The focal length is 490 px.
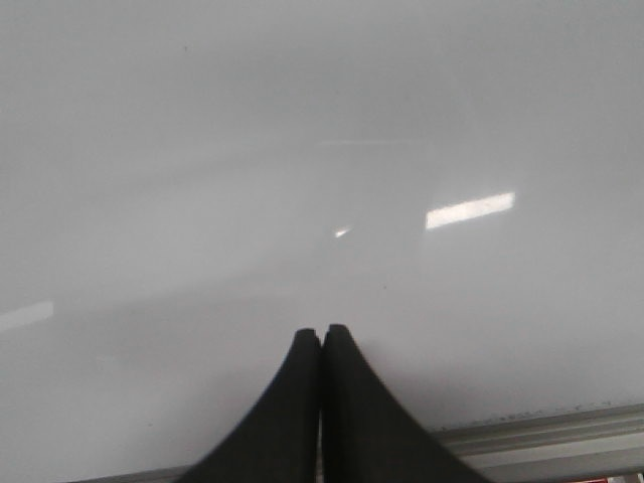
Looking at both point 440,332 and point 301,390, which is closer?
point 301,390

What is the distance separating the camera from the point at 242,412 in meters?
0.178

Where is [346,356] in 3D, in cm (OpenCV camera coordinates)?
(0.5, 2.5, 9.7)

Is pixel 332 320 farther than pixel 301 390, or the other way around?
pixel 332 320

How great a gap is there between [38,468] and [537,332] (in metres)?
0.188

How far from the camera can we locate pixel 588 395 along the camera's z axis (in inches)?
6.24

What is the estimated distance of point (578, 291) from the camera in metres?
0.176

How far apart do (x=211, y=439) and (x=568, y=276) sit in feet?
0.460

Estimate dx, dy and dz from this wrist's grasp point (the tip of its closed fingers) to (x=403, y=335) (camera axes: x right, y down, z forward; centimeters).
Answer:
(2.7, 0.6, 6.1)

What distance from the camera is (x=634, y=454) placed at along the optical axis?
15.0 centimetres

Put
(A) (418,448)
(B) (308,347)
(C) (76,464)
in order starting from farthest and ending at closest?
(C) (76,464) > (B) (308,347) > (A) (418,448)

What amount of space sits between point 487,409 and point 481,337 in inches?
0.93

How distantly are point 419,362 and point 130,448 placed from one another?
11.0 centimetres

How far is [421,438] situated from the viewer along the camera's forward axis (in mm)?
71

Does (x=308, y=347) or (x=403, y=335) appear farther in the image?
(x=403, y=335)

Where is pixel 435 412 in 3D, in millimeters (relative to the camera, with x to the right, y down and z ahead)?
(39, 61, 166)

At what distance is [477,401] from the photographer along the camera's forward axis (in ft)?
0.539

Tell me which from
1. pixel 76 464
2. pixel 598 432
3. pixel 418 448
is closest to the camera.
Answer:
pixel 418 448

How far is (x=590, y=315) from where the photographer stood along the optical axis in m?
0.171

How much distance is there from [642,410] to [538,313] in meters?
0.041

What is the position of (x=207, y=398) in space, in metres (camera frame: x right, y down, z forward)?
(-0.040, 0.062, 0.182)

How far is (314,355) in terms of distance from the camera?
0.319ft

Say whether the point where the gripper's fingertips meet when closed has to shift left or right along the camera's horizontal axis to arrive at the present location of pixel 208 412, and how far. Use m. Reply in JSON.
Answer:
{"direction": "left", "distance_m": 0.043}

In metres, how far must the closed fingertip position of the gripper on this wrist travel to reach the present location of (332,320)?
0.067

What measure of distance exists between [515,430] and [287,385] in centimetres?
10.5

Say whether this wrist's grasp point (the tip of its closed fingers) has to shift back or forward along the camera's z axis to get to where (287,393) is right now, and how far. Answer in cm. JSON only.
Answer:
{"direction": "back", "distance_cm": 3.3}

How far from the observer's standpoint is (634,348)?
0.163 meters
